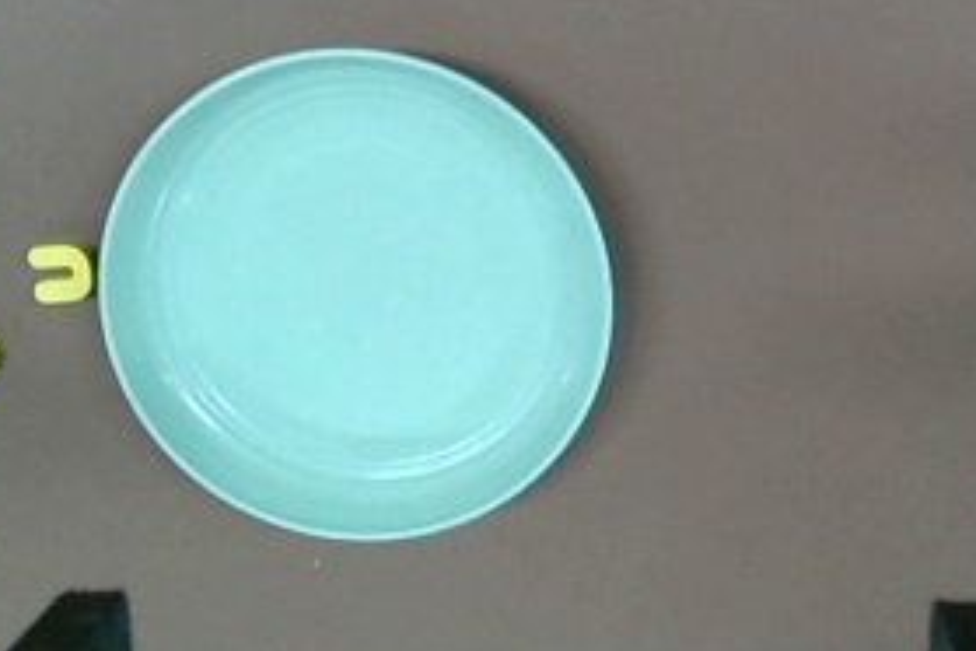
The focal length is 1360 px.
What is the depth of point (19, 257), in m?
0.543
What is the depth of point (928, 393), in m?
0.553
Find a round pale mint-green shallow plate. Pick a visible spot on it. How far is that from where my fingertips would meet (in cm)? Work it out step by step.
Where the fingertips would meet: at (542, 631), depth ~ 16.4 cm
Round pale mint-green shallow plate: at (355, 257), depth ~ 53.8 cm
Forward = object depth - fingertip depth = 53.8 - 16.4 = 37.4 cm
Right of the fingertips ~ -9.9 cm
Down from the fingertips ~ -1.3 cm
Straight-line distance = sqrt(forward**2 + right**2 + down**2) = sqrt(37.4**2 + (-9.9)**2 + (-1.3)**2) = 38.7 cm
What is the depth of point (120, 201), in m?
0.510
